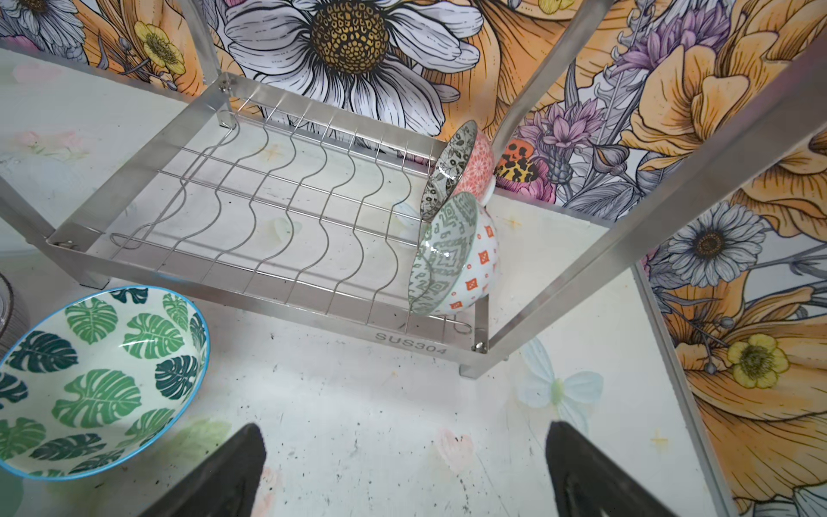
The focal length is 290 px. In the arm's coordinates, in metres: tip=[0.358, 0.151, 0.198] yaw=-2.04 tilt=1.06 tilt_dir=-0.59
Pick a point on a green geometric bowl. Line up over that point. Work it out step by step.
Green geometric bowl: at (101, 378)
Spot straight below the gripper: (358, 463)
Error right in the image ≈ -0.211 m
Error up in the image ≈ 0.056 m
Image right, in the arm's axes = (cos(yaw), sin(yaw)) = (cos(-2.04), sin(-2.04)) = (-0.452, -0.892)
Image up, in the arm's axes = (-sin(yaw), cos(yaw)) = (0.892, -0.452)
Move = error right × image right + error up × image up = -0.211 × (-0.452, -0.892) + 0.056 × (0.892, -0.452) = (0.145, 0.163) m
Target = tip + move = (0.358, 0.151) + (0.145, 0.163) = (0.503, 0.314) m
Distance to move = √(0.145² + 0.163²) = 0.218 m
Lined up before moving (within 0.02 m)? 0.218 ≥ 0.02, so no
